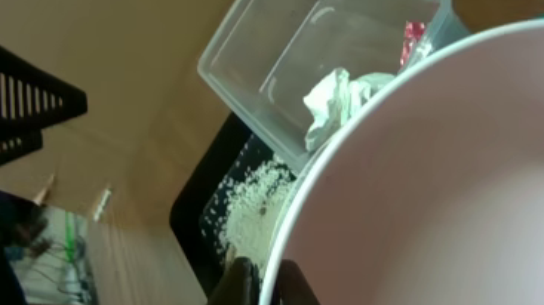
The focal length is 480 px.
The depth of the surface at [526, 73] is 113mm.
From the lens, the surface at [273, 79] is about 654mm away.
Measured point to point, the surface at [277, 159] and the surface at [203, 184] are 121mm apart.
From the viewpoint of this photo, the surface at [154, 113] is 899mm away.
The surface at [68, 48] appears at a camera distance of 794mm.
Out of the surface at [203, 184] and the surface at [239, 285], closest to the camera is the surface at [239, 285].
In the real scene, the surface at [526, 73] and the surface at [239, 285] are separated by 83mm, point to point.
From the look of it, the surface at [277, 159] is 583mm from the camera.
